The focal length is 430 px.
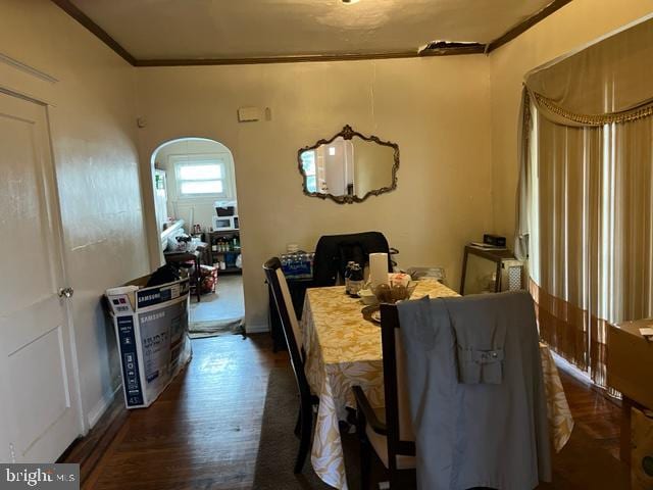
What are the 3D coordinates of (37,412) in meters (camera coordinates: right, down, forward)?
(-1.42, 0.82, 2.13)

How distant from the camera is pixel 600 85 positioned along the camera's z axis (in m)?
2.52

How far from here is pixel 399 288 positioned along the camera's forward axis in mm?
2230

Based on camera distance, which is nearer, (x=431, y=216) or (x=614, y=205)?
(x=614, y=205)

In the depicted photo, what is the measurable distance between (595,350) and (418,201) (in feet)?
6.67

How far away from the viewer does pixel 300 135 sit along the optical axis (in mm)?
4098

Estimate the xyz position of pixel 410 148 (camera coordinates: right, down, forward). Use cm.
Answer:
(81, -93, 420)

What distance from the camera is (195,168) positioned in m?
7.54

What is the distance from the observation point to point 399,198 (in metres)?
4.24

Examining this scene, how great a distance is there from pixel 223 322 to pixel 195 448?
234 cm

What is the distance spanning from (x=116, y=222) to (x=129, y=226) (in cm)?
27

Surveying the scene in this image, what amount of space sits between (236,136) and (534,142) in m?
2.56

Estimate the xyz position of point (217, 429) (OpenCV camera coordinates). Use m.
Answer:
(-0.64, 1.08, 2.55)

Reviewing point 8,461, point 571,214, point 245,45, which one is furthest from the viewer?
point 245,45

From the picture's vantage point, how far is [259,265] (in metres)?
4.19

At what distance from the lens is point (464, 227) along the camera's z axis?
4.32 meters

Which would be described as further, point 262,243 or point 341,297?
point 262,243

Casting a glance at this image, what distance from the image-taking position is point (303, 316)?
259 centimetres

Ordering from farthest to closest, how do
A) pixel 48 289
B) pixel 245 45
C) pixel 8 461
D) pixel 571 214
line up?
pixel 245 45, pixel 571 214, pixel 48 289, pixel 8 461

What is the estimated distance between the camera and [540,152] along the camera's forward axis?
10.6ft

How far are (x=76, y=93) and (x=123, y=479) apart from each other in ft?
7.48

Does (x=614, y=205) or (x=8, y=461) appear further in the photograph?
(x=614, y=205)

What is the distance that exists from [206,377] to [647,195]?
306 centimetres
